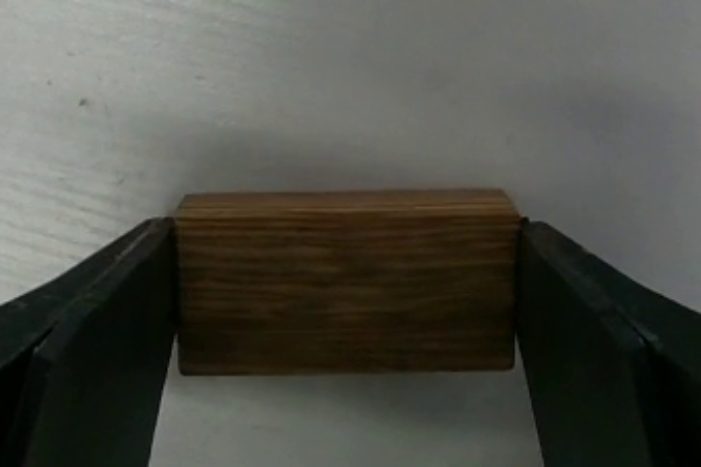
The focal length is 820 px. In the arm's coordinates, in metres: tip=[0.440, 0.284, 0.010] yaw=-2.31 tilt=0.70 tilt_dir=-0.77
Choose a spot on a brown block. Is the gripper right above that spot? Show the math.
Brown block: pixel (296, 282)
Spot straight below the gripper: (342, 238)
Offset right in the picture ≈ -0.008 m
Offset up in the picture ≈ -0.005 m
Picture right, in the arm's axes = (cos(yaw), sin(yaw)) = (cos(-2.31), sin(-2.31)) = (-0.674, -0.739)
Picture up, in the arm's axes = (-sin(yaw), cos(yaw)) = (0.739, -0.674)
Move = offset right × picture right + offset up × picture up = -0.008 × (-0.674, -0.739) + (-0.005) × (0.739, -0.674) = (0.002, 0.009) m
New position = tip + move = (0.440, 0.284) + (0.002, 0.009) = (0.442, 0.293) m
Distance to move = √(0.002² + 0.009²) = 0.009 m
Lined up (within 0.02 m)? 0.009 < 0.02, so yes
